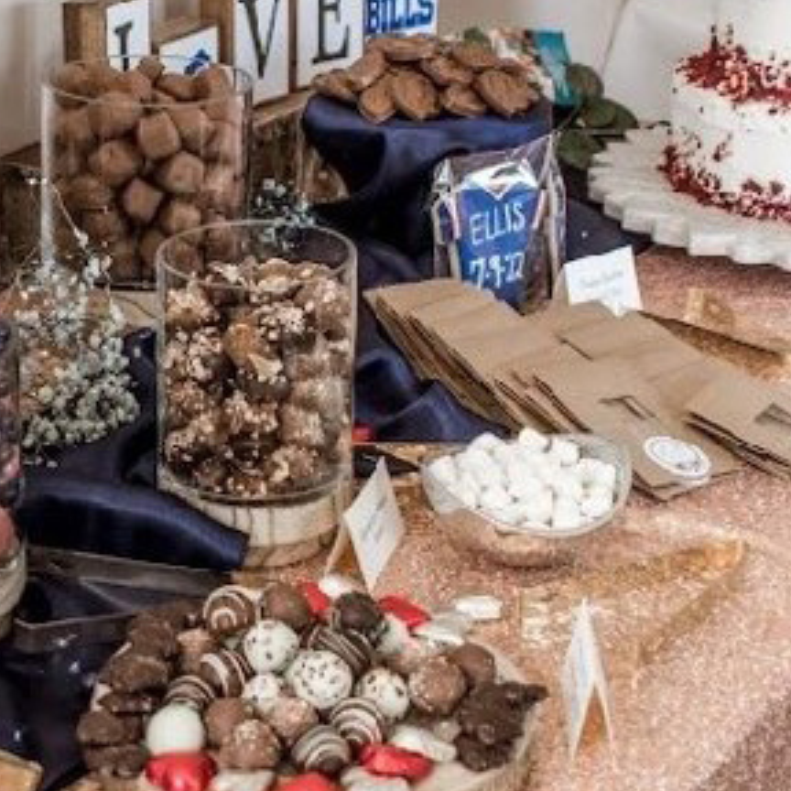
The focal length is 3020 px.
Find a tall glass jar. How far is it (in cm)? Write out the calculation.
Position in the image: (259, 380)
Opposite edges: (251, 223), (270, 561)
Apparent span = √((270 − 251)² + (561 − 223)²) = 339 px
Physical span ≈ 22.7 cm
Distance = focal length × physical span ÷ apparent span = 3020 × 22.7 ÷ 339 = 202.2 cm
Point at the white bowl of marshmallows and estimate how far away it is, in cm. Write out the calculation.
Position in the image: (528, 495)
Opposite edges: (429, 501), (630, 484)
Apparent span = √((630 − 429)² + (501 − 484)²) = 202 px
Physical span ≈ 13.6 cm
Distance = focal length × physical span ÷ apparent span = 3020 × 13.6 ÷ 202 = 203.3 cm
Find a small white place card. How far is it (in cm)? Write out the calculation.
Position in the image: (586, 685)
Opposite edges: (575, 756), (583, 600)
Apparent span = √((583 − 575)² + (756 − 600)²) = 156 px
Physical span ≈ 9.5 cm
Distance = focal length × physical span ÷ apparent span = 3020 × 9.5 ÷ 156 = 183.9 cm
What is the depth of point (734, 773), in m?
1.881
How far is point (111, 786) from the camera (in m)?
1.734
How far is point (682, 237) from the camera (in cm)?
268.9
